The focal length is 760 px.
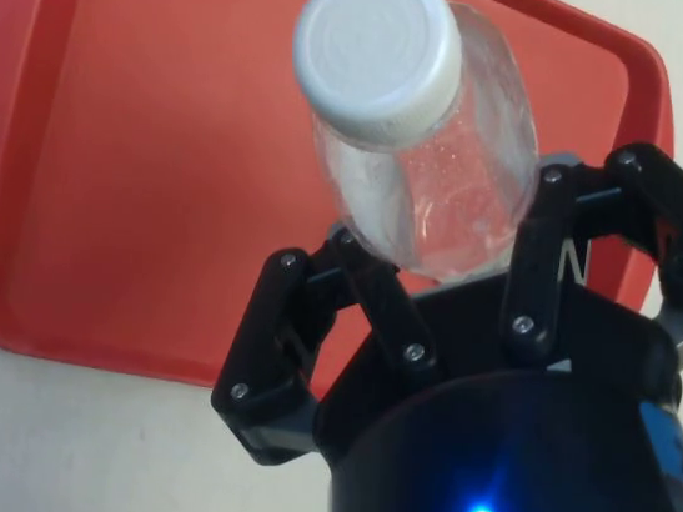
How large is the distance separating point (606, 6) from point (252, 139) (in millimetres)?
237

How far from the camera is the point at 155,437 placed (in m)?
0.413

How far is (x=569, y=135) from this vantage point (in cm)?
47.4

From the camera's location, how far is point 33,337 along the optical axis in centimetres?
38.4

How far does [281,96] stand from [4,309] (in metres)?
0.178

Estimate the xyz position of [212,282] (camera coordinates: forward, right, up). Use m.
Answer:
(0.413, -0.070, -0.015)

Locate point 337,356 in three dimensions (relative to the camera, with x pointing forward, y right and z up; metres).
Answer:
(0.440, -0.002, -0.059)

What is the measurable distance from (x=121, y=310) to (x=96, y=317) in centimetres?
1.3

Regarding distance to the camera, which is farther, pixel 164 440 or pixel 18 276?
pixel 164 440

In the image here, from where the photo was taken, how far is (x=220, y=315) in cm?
41.6

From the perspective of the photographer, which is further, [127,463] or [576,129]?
[576,129]

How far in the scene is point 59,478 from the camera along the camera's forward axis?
399mm

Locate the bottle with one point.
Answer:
[452,202]

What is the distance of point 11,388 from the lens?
1.267 feet

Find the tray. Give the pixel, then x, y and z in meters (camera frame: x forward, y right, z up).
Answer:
(141, 189), at (0.396, -0.103, 0.034)

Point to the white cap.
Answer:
[377, 49]

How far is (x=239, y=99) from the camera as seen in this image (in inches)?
16.02

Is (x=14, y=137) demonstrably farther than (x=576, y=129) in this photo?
No

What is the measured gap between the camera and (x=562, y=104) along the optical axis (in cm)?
47.1

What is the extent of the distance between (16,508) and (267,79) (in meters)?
0.259
